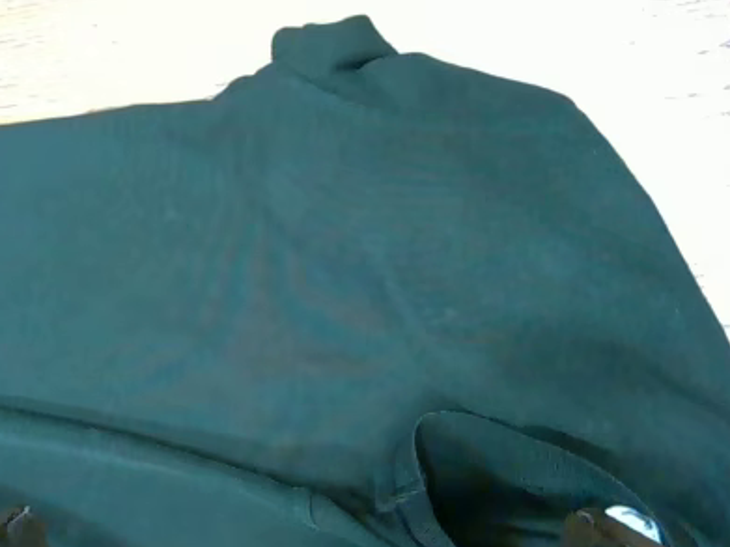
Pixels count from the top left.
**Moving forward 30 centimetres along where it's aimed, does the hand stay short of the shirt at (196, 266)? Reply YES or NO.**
NO

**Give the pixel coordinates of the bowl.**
not in view

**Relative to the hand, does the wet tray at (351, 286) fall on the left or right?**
wet tray not found

